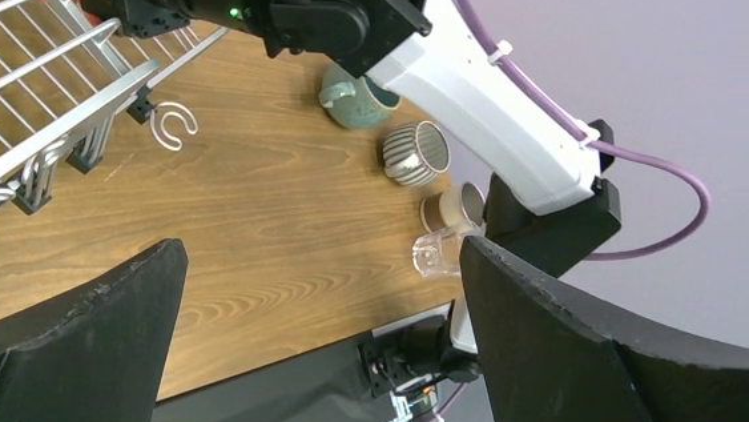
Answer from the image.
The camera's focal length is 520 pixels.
**Question:** Does the rack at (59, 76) sit on the left-hand side of the gripper in this picture? Reply YES or NO.
**Answer:** YES

**Question:** Is the rack beyond where the jaws end up after a 200 mm advance along their pointing direction? Reply YES or NO.
**Answer:** YES

